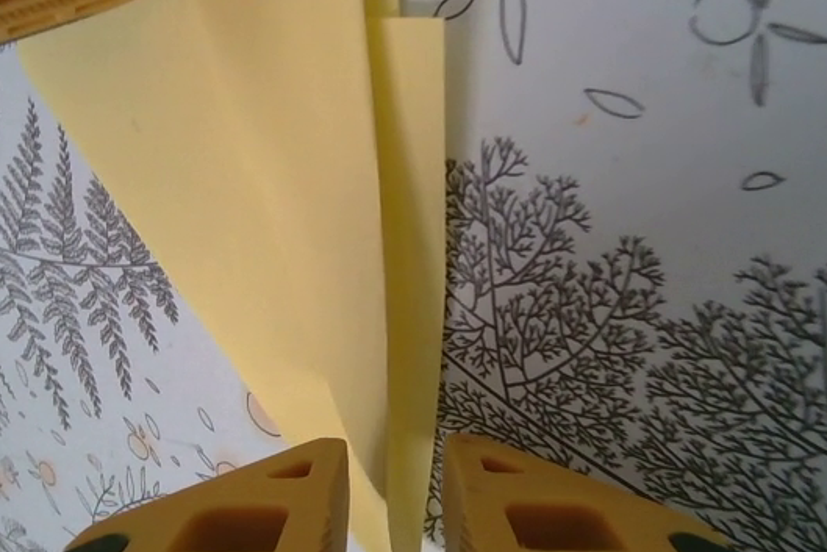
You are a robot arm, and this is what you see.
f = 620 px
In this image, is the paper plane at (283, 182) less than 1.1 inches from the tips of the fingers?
No
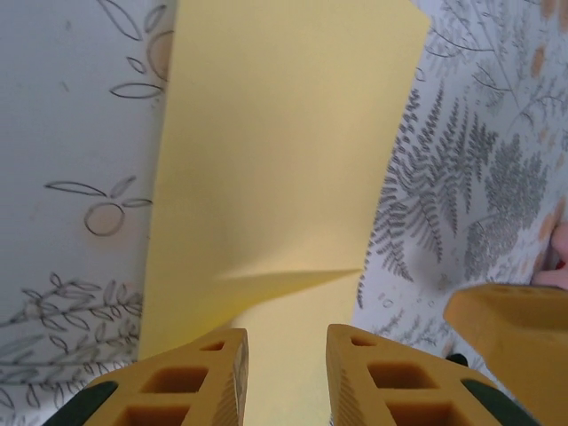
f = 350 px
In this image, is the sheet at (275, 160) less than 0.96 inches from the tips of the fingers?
No
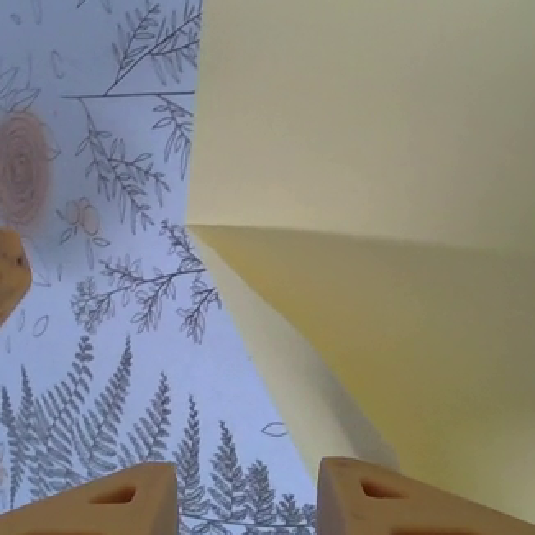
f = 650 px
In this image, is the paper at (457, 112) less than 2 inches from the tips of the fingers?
No
